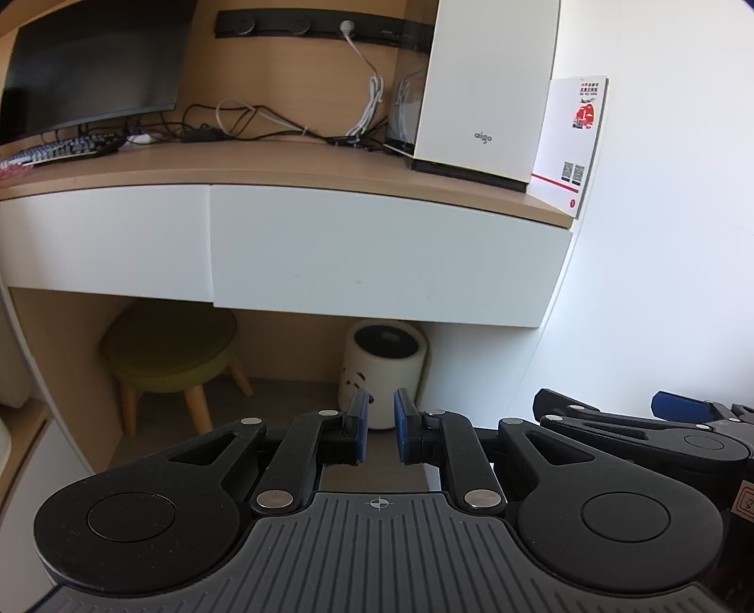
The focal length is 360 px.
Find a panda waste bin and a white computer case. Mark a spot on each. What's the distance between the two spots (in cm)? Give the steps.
Panda waste bin: at (381, 368), depth ≈ 94.5 cm
White computer case: at (485, 85), depth ≈ 44.5 cm
Gap across the image ≈ 51.2 cm
Depth gap = 94.5 - 44.5 = 50.0 cm
Distance = √(gap across the image² + depth gap²) = √(51.2² + 50.0²) = 71.6 cm
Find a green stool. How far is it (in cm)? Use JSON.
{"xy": [170, 349], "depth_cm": 78.3}
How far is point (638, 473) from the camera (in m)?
0.060
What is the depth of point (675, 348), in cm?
28.7
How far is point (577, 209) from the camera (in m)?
0.409
